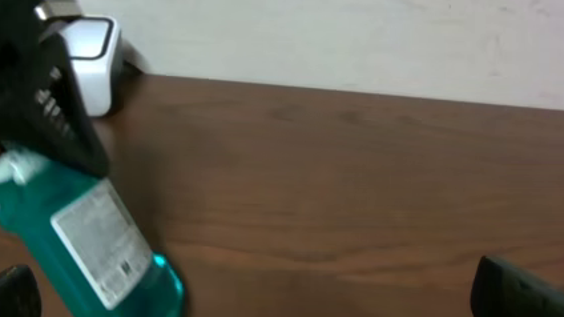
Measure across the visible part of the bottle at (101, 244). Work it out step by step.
Actual span ~ 5.0 cm
Endpoints: (50, 278), (133, 223)
Span in the image = sqrt((133 - 50)**2 + (278 - 223)**2) = 100 px
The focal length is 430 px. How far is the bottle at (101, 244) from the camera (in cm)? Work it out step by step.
Depth = focal length * actual span / span in the image = 430 * 5.0 / 100 = 21.5 cm
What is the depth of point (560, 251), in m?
0.34
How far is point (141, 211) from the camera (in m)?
0.36
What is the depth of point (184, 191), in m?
0.39
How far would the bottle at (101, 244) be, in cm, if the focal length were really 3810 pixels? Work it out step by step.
Depth = focal length * actual span / span in the image = 3810 * 5.0 / 100 = 190.5 cm
